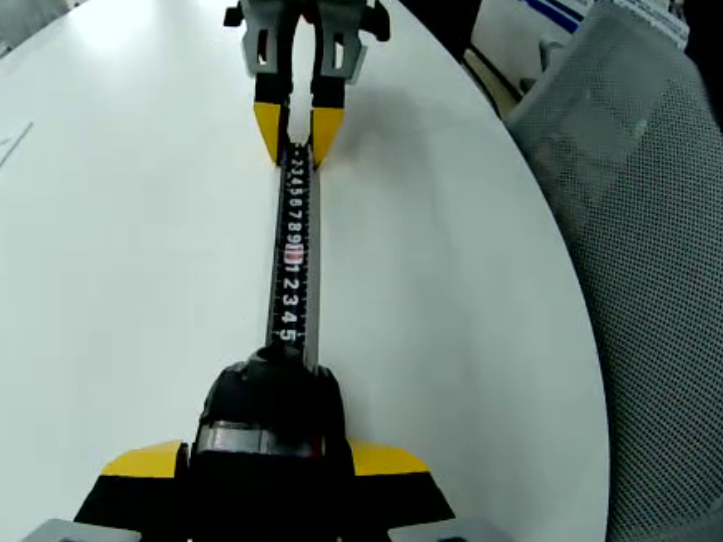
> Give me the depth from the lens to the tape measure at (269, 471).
approx. 0.07 metres
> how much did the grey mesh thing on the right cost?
Can't tell from the photo.
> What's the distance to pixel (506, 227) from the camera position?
approx. 0.25 metres
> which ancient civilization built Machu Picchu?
The Inca.
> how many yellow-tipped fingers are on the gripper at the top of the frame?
Two.
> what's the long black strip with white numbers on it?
It's the extended blade of a tape measure.
